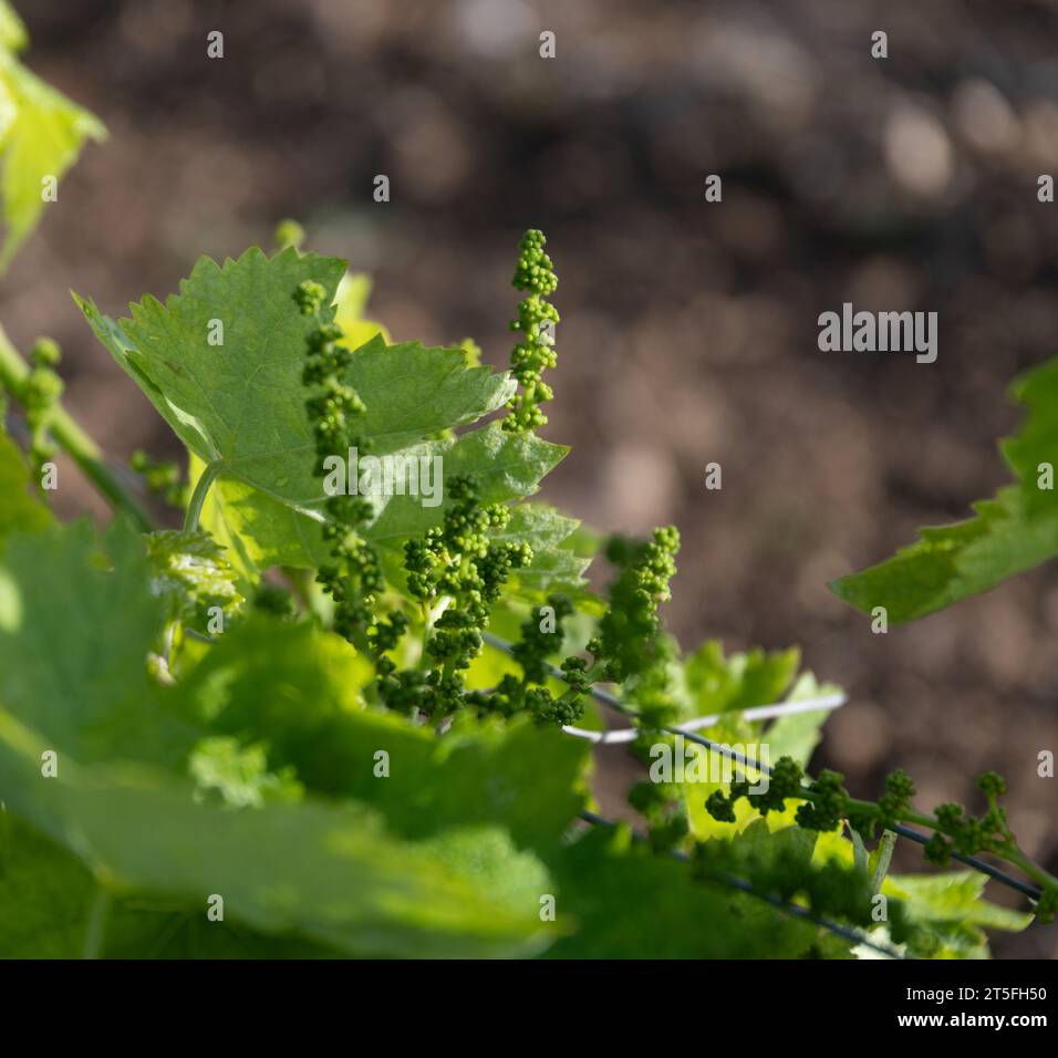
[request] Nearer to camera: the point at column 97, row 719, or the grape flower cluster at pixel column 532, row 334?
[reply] Going with the point at column 97, row 719.
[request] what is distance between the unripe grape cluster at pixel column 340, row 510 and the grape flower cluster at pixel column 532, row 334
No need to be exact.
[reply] 2 in or so.
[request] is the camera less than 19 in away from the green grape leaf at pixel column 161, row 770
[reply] yes
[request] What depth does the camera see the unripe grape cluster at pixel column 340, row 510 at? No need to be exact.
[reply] Its depth is about 16 in.
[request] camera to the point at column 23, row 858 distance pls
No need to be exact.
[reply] I'd estimate 15 in.
